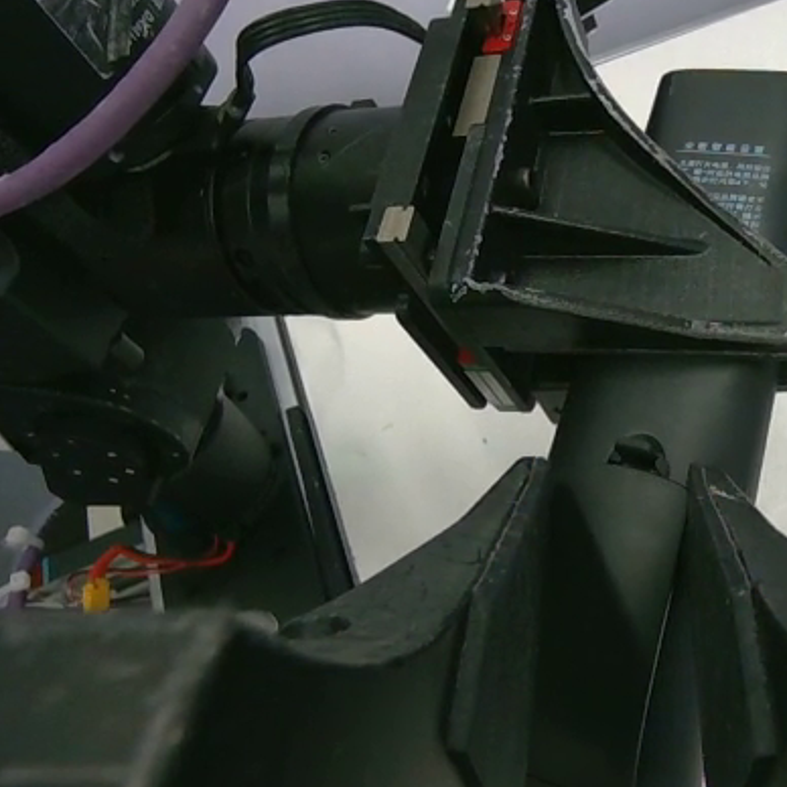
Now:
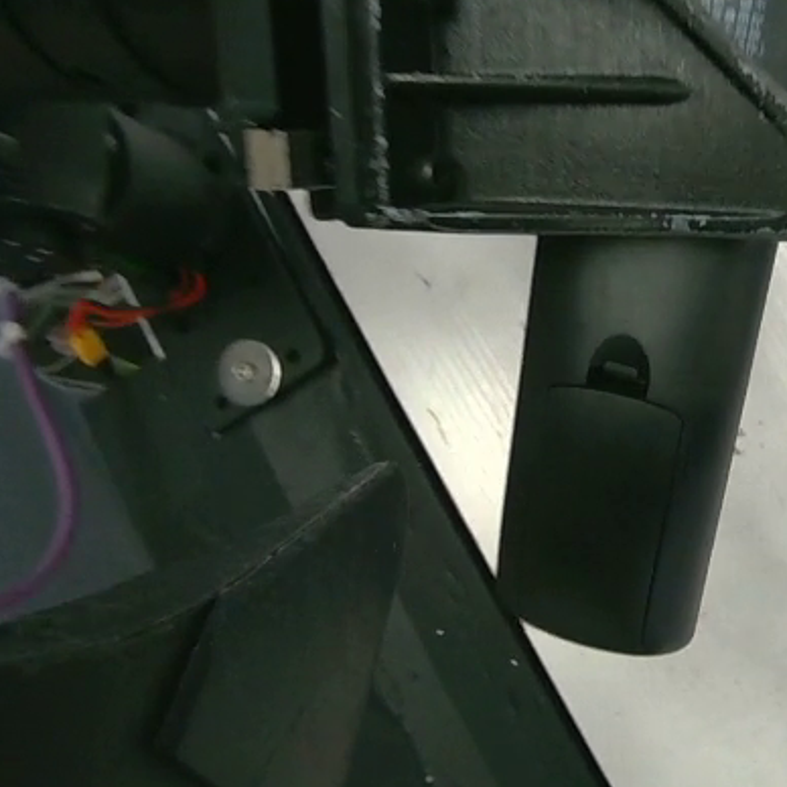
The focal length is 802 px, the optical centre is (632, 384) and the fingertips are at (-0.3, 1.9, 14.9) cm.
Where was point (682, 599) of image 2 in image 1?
[683, 745]
